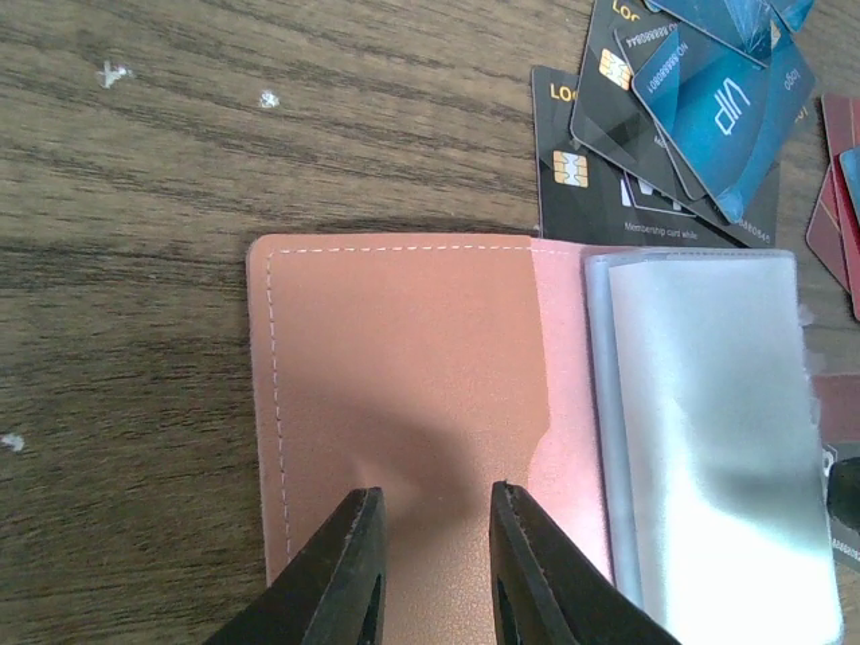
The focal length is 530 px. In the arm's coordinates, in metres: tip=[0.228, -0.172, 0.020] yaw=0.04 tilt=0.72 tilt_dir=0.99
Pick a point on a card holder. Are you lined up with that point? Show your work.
Card holder: pixel (390, 350)
Where the gripper would land if lowered vertically: (424, 512)
Error right in the image ~ -0.007 m
Error up in the image ~ 0.031 m
Image right, in the arm's axes = (cos(yaw), sin(yaw)) = (cos(0.04), sin(0.04)) = (0.999, 0.040)
Image up, in the arm's axes = (-sin(yaw), cos(yaw)) = (-0.040, 0.999)
Move = error right * image right + error up * image up = -0.007 * (0.999, 0.040) + 0.031 * (-0.040, 0.999) = (-0.008, 0.031) m
New position = tip + move = (0.228, -0.172) + (-0.008, 0.031) = (0.220, -0.141) m
Distance to move = sqrt((-0.008)**2 + 0.031**2) = 0.032 m
Lined up (within 0.02 m)? 0.032 >= 0.02, so no
